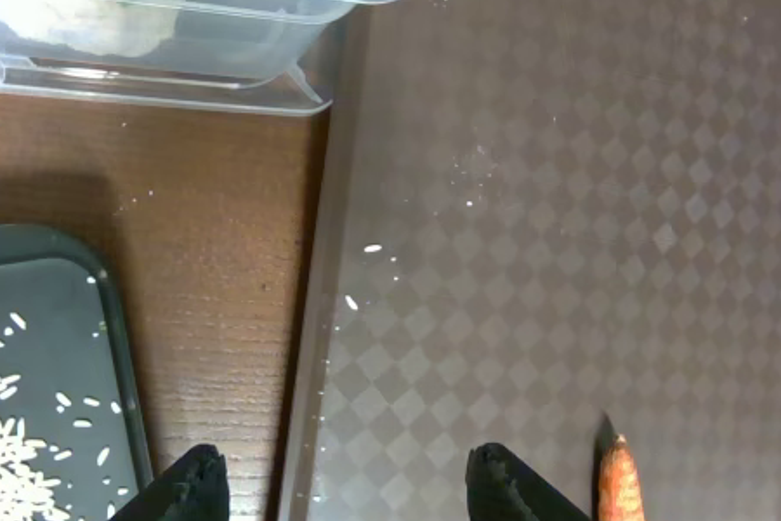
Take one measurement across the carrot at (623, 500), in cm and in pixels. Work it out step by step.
Actual span ≈ 2.0 cm
Edges: (597, 505), (642, 498)
Span in the image = sqrt((642 - 597)^2 + (505 - 498)^2) = 46 px
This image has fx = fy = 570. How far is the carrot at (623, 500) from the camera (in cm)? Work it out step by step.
Depth = focal length * actual span / span in the image = 570 * 2.0 / 46 = 24.8 cm
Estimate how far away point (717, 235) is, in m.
0.284
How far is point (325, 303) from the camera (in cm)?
22.4
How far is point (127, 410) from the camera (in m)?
0.201
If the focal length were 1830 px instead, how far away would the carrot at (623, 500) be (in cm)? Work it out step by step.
Depth = focal length * actual span / span in the image = 1830 * 2.0 / 46 = 79.6 cm
